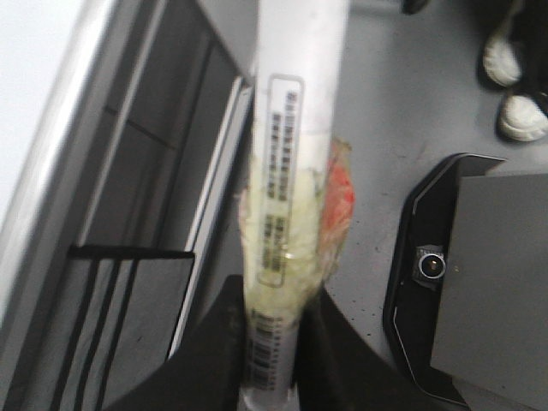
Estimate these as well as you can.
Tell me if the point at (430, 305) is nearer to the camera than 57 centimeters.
No
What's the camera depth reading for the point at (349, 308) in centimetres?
Approximately 101.2 centimeters
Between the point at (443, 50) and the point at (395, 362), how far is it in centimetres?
Approximately 76.3 centimeters
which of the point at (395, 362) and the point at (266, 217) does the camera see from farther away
The point at (395, 362)
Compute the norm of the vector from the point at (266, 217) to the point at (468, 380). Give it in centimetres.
Approximately 70.9 centimeters
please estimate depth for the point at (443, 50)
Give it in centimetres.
Approximately 106.8 centimeters
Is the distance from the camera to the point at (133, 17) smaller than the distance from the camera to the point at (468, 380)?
Yes
